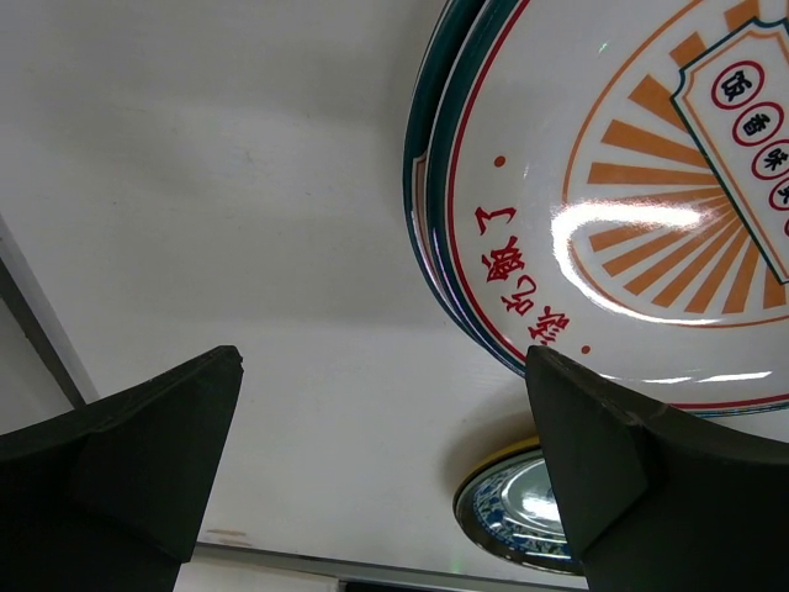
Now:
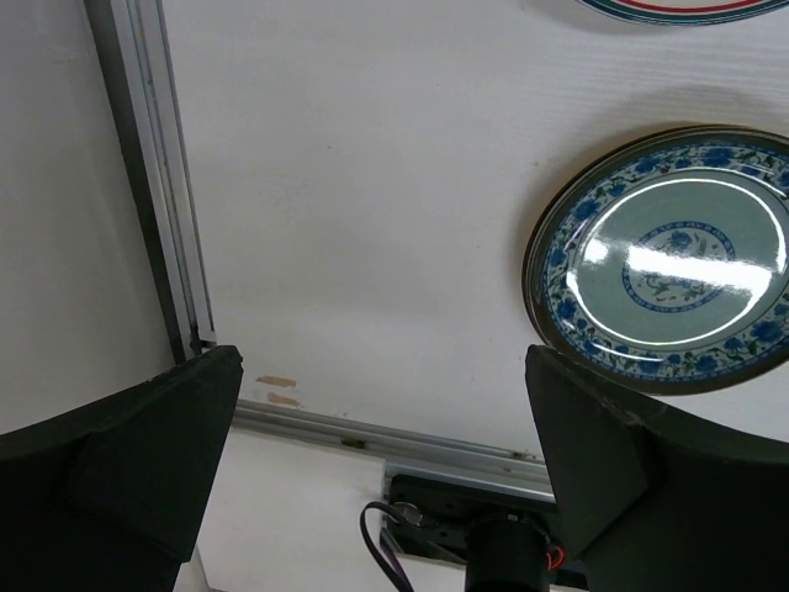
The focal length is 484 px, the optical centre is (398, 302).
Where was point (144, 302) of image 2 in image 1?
hidden
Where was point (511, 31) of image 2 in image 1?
[433, 339]
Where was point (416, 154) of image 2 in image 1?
[343, 411]
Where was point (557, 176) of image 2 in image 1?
[485, 430]
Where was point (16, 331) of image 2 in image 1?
out of view
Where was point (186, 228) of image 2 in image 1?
hidden
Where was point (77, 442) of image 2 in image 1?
on the gripper
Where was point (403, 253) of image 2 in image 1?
[339, 467]
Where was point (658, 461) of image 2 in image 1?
on the gripper
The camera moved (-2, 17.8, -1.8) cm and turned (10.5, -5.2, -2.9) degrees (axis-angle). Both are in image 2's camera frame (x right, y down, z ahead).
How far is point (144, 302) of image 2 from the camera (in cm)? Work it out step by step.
Match in image 1: hidden, so can't triangulate
Estimated depth ≈ 39.2 cm
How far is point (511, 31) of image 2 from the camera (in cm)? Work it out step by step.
Match in image 1: (433, 339)
Lens distortion: small
Without the rotation = (433, 339) rotated by (-10.5, 5.2, 2.9) degrees = (475, 434)
Parallax in y = 434 - 31 = 403 px
Pixels from centre = 434 - 302 = 132 px
Depth = (focal length * move down - pixels from centre * move ahead) / parallax = (484 * 17.8 - 132 * (-1.8)) / 403 = (8615.2 - (-237.6)) / 403 = 8852.8 / 403 = 22.0 cm
